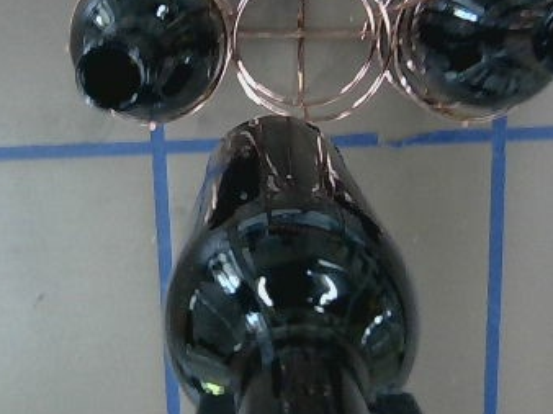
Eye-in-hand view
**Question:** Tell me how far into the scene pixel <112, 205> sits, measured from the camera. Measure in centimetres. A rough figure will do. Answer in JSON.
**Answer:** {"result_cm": 54}

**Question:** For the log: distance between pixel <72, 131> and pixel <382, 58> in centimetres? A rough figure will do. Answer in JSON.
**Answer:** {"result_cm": 22}

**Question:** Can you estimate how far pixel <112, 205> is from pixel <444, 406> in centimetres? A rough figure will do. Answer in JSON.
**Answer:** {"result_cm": 29}

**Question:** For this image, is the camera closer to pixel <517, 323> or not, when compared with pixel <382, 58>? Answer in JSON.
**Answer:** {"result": false}

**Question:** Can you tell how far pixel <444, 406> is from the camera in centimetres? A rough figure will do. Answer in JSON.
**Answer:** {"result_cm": 59}

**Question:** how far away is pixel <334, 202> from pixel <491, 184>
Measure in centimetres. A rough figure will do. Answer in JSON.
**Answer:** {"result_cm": 35}

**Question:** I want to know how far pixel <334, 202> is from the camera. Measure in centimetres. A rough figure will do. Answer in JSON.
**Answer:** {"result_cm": 22}

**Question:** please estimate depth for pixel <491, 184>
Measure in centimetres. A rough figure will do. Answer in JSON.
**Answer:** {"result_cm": 54}

